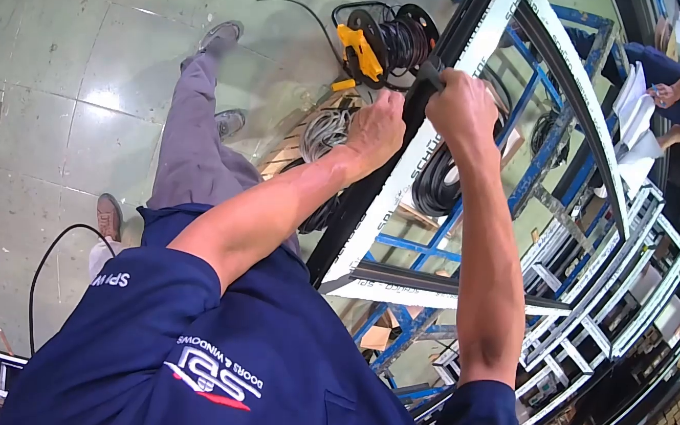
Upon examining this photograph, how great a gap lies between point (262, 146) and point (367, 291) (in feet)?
2.861

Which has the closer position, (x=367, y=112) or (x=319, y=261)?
(x=367, y=112)

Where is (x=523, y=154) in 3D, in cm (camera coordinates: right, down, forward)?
(124.7, -41.4, 185.1)

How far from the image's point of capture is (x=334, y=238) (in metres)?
0.560

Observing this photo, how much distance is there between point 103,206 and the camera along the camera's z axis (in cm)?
107.1

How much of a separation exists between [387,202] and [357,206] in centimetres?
5.1

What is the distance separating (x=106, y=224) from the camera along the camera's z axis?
1067mm

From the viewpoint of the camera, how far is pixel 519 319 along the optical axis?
27.8 centimetres

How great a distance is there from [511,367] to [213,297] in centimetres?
30.5

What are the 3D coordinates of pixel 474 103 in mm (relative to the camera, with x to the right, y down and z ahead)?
(150, -123, 315)

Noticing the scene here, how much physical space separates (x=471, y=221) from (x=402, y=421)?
0.211 m

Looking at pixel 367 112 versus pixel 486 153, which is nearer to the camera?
pixel 486 153

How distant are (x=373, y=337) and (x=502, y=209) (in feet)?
6.849

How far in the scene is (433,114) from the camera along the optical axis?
13.46 inches

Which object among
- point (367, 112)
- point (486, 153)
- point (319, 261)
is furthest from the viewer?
point (319, 261)

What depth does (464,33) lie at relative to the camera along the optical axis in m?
0.410

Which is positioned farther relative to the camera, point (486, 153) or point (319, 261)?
point (319, 261)

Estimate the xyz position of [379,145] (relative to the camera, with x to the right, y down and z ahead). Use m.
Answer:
(0.056, -0.093, 0.431)

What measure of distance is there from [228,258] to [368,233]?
30.7 centimetres

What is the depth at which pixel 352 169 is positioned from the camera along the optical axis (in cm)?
41.1

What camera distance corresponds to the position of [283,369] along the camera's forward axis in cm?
20.1

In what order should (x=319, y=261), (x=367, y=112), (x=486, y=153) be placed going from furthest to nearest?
(x=319, y=261) > (x=367, y=112) > (x=486, y=153)

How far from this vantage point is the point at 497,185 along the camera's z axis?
0.301 meters
